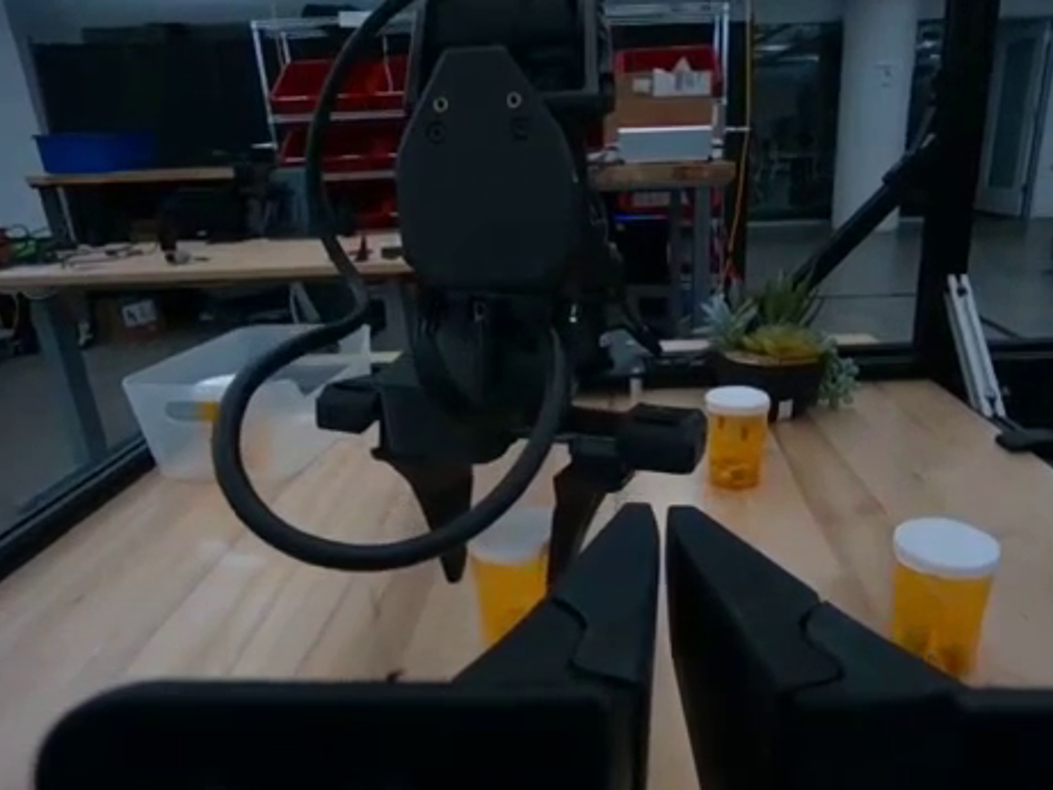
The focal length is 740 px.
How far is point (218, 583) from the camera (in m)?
0.448
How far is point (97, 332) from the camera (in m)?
3.594
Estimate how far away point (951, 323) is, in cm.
71.5
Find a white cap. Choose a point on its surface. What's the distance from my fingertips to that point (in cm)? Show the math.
Where the fingertips would meet: pixel (673, 546), depth ≈ 11.0 cm
White cap: pixel (946, 549), depth ≈ 33.7 cm
Ahead = object depth − fingertip depth = 33.7 − 11.0 = 22.7 cm
Right of the fingertips ≈ 14.7 cm
Down from the fingertips ≈ 4.2 cm
Total distance = √(ahead² + right² + down²) = √(22.7² + 14.7² + 4.2²) = 27.4 cm
